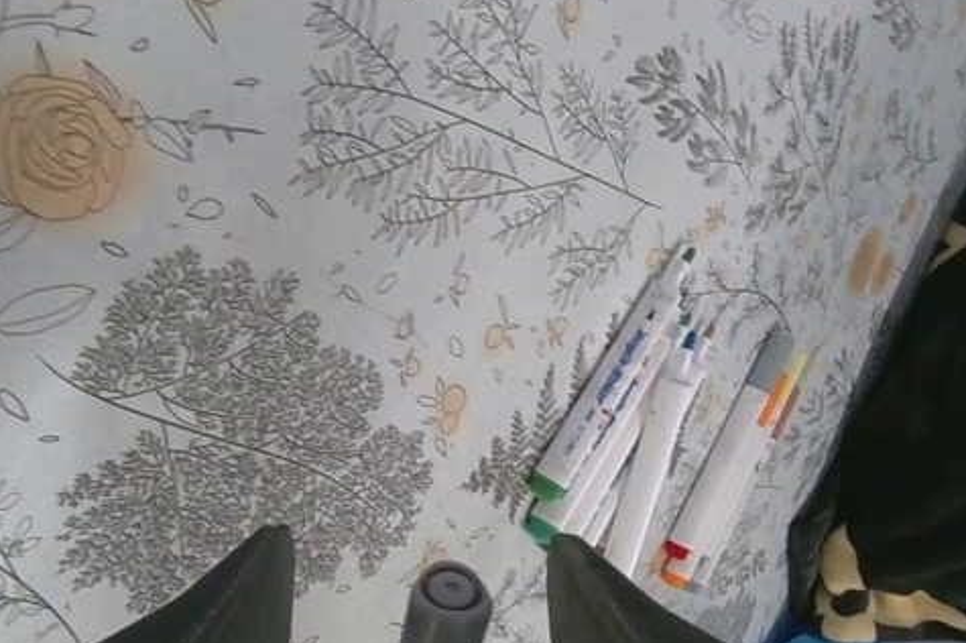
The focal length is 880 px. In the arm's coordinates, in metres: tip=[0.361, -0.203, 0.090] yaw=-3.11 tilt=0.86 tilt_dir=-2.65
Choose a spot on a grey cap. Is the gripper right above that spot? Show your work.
Grey cap: pixel (448, 615)
Going straight down, the gripper lands at: (165, 392)
Error right in the image: about -0.014 m, after correcting for the viewing angle (in raw pixels, the point is right of the landing spot)
Error up in the image: about 0.006 m, after correcting for the viewing angle (in raw pixels, the point is below the landing spot)
Image right, in the arm's axes = (cos(yaw), sin(yaw)) = (cos(-3.11), sin(-3.11)) = (-1.000, -0.032)
Image up, in the arm's axes = (-sin(yaw), cos(yaw)) = (0.032, -1.000)
Move = error right * image right + error up * image up = -0.014 * (-1.000, -0.032) + 0.006 * (0.032, -1.000) = (0.014, -0.006) m
New position = tip + move = (0.361, -0.203) + (0.014, -0.006) = (0.375, -0.209) m
Distance to move = sqrt(0.014^2 + (-0.006)^2) = 0.015 m
Lined up (within 0.02 m)? 0.015 < 0.02, so yes
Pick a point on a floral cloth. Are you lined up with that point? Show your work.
Floral cloth: pixel (118, 249)
Going straight down, the gripper lands at: (165, 392)
Error right in the image: about -0.005 m
Error up in the image: about 0.035 m
Image right, in the arm's axes = (cos(yaw), sin(yaw)) = (cos(-3.11), sin(-3.11)) = (-1.000, -0.032)
Image up, in the arm's axes = (-sin(yaw), cos(yaw)) = (0.032, -1.000)
Move = error right * image right + error up * image up = -0.005 * (-1.000, -0.032) + 0.035 * (0.032, -1.000) = (0.006, -0.035) m
New position = tip + move = (0.361, -0.203) + (0.006, -0.035) = (0.367, -0.238) m
Distance to move = sqrt(0.006^2 + (-0.035)^2) = 0.036 m
Lined up (within 0.02 m)? 0.036 >= 0.02, so no
